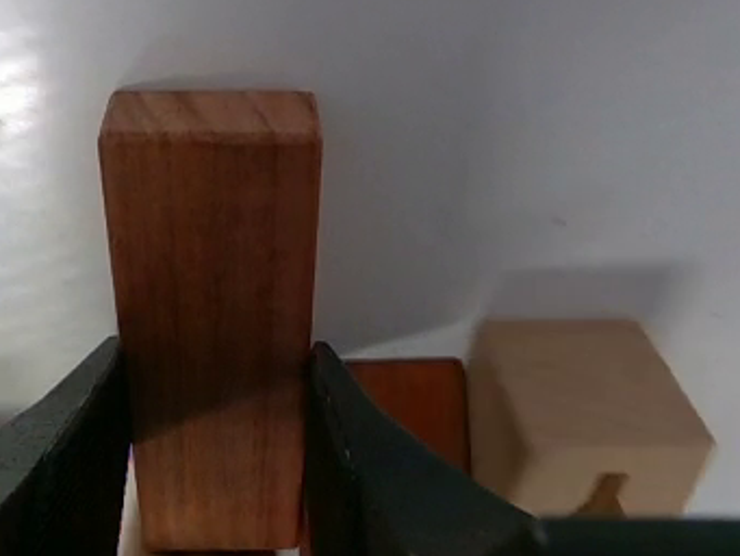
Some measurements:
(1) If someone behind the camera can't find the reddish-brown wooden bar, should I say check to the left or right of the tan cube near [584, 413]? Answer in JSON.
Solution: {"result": "left"}
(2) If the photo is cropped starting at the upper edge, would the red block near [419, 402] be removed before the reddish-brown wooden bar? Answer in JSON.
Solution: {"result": "no"}
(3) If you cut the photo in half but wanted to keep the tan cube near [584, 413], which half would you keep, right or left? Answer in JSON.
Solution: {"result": "right"}
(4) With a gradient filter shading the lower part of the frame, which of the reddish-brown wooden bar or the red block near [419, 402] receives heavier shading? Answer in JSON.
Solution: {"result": "the red block"}
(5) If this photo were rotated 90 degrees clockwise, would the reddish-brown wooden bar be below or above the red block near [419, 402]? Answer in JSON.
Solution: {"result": "above"}
